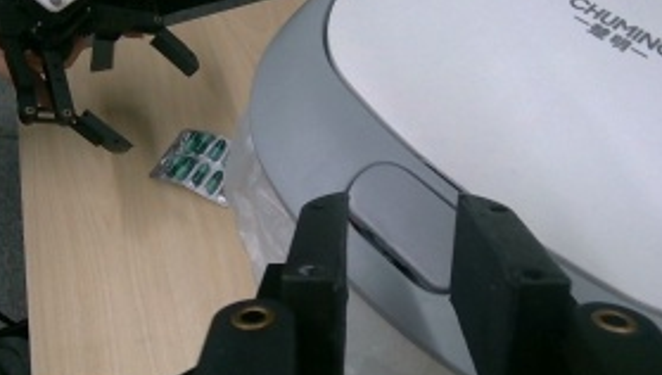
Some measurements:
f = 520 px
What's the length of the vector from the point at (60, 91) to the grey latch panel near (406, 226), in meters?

0.325

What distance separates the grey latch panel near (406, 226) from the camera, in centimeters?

13.4

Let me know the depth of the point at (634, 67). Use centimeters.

15.2

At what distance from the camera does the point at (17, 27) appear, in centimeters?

35.7

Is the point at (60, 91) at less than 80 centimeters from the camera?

yes

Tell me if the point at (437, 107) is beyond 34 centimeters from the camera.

no

